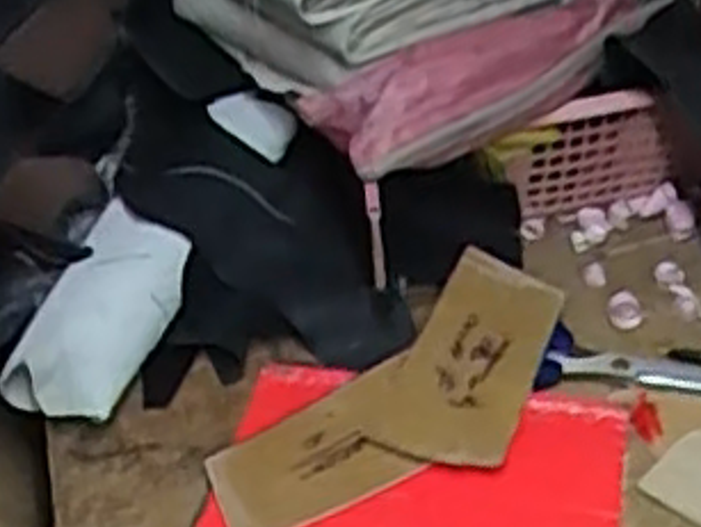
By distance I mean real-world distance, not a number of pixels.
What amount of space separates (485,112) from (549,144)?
0.07 m

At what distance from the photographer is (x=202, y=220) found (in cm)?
75.8

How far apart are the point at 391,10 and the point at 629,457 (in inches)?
11.11

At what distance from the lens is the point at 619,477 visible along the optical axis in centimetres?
62.5

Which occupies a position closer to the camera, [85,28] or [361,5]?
[361,5]

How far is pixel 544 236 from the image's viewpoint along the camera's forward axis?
0.80 m

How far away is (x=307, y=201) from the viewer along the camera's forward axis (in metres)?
0.80

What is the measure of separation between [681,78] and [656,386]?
192 mm

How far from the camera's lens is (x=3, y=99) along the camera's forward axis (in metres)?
0.79

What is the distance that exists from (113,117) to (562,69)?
0.28 meters

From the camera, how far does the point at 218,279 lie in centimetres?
75.0

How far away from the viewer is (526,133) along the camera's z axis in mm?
736

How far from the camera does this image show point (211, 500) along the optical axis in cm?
62.8

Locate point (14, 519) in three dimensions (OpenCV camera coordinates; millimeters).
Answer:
(-270, 206, 1030)

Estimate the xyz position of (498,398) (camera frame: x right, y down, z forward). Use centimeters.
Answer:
(7.8, 7.0, 67.0)

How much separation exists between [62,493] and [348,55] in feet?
0.94

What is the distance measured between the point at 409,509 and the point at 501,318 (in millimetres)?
143

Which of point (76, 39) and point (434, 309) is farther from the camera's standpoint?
point (76, 39)

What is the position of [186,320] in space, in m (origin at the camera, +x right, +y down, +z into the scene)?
(-0.092, 0.032, 0.728)

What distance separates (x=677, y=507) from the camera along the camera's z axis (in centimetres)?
61.2
